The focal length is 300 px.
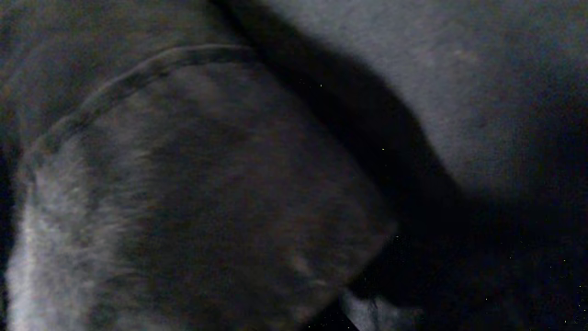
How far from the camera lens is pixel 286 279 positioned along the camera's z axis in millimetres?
66

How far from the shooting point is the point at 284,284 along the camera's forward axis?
0.07m
